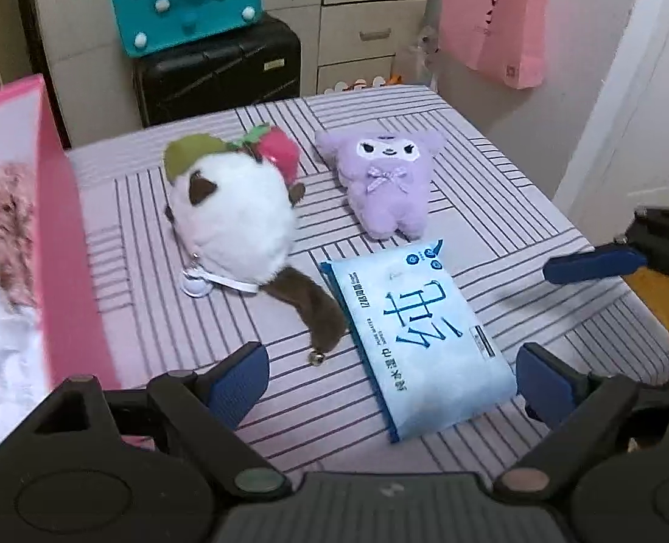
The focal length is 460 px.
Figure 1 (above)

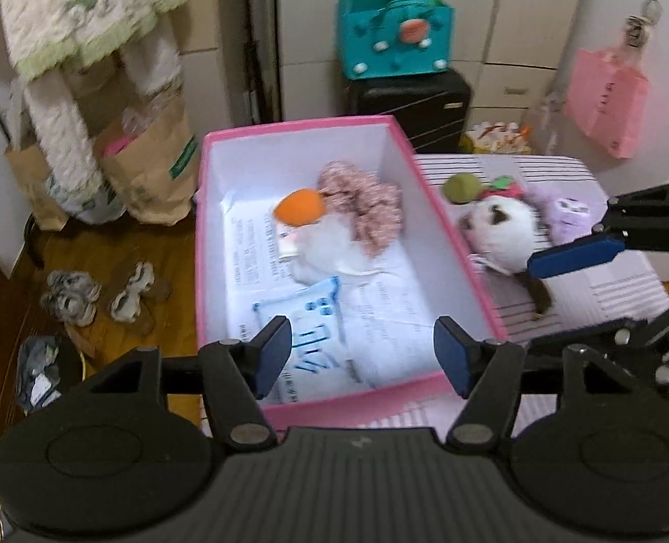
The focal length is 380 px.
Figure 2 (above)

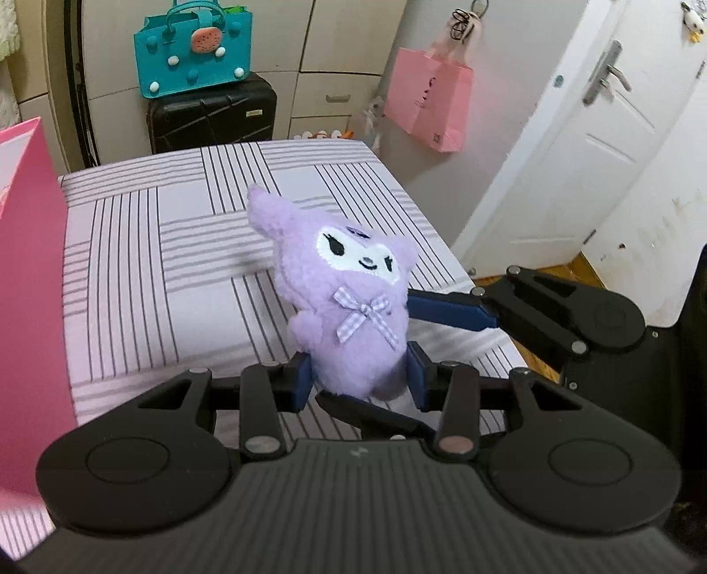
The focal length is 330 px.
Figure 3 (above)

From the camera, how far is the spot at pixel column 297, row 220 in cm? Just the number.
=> 14.7
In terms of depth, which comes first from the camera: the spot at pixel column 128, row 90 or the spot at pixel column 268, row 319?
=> spot at pixel column 268, row 319
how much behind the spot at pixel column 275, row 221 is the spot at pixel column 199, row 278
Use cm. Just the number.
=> 8.7
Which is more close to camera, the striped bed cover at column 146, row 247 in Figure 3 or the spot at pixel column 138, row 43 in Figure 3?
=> striped bed cover at column 146, row 247 in Figure 3
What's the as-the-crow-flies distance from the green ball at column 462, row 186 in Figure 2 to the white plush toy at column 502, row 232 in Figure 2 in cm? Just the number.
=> 9.7
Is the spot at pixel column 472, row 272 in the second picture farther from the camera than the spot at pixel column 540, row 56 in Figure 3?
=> no
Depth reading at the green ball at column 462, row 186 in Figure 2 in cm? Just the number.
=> 42.9
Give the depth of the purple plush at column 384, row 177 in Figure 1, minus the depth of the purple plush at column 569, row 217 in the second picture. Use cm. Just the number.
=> -9.2
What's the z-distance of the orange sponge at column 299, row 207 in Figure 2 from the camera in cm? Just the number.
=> 37.1
